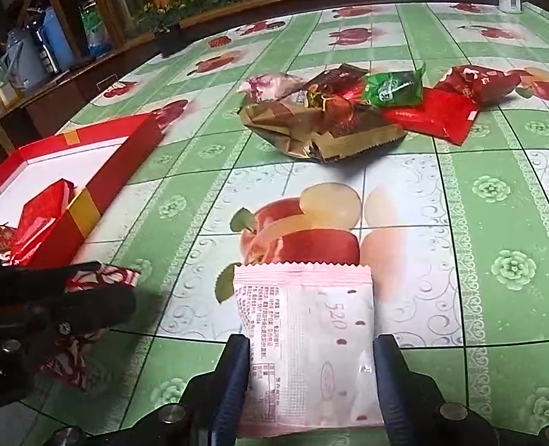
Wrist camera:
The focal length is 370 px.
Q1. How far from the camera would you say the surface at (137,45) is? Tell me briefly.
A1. Along the camera's viewing axis, the surface at (137,45) is 136.3 centimetres out.

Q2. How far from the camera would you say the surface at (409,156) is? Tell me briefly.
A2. Along the camera's viewing axis, the surface at (409,156) is 21.7 centimetres out.

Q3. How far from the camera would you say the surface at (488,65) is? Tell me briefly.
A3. Along the camera's viewing axis, the surface at (488,65) is 30.0 centimetres out.

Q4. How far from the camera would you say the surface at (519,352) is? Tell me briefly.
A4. Along the camera's viewing axis, the surface at (519,352) is 11.1 centimetres out.

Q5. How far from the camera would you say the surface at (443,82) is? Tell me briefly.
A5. Along the camera's viewing axis, the surface at (443,82) is 24.8 centimetres out.

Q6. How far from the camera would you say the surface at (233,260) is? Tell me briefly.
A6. Along the camera's viewing axis, the surface at (233,260) is 19.1 centimetres out.

